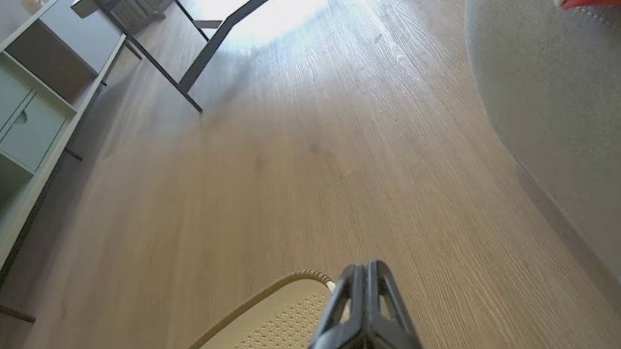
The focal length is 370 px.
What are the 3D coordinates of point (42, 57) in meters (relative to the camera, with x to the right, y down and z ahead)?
(-1.214, -0.528, 1.885)

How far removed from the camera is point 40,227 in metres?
1.670

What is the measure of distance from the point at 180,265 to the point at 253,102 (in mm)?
586

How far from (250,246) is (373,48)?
651 millimetres

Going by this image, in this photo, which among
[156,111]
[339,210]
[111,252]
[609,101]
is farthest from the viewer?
[156,111]

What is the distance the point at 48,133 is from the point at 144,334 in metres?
1.102

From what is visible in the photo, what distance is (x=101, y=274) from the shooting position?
1.133m

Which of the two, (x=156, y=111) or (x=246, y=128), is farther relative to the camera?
(x=156, y=111)

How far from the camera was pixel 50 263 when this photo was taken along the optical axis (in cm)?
138.2

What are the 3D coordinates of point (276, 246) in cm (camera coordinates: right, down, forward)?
(-7.1, 15.2, 78.6)

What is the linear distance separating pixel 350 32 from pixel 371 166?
62.4cm

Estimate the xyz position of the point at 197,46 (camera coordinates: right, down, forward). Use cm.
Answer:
(-56.6, -64.0, 203.9)

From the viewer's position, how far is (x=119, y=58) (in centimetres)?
282.4

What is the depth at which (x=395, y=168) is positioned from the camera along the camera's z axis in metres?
0.737

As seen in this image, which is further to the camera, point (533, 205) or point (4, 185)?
point (4, 185)

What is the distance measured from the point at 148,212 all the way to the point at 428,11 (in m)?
1.011

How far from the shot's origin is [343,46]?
46.63 inches

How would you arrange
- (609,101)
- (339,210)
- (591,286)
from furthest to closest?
(339,210) → (591,286) → (609,101)

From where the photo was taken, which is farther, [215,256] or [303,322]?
[215,256]

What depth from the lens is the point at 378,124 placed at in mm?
855

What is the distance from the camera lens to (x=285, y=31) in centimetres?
153.5

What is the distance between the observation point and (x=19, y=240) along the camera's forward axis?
165.9 centimetres

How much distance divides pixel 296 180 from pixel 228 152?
0.349m
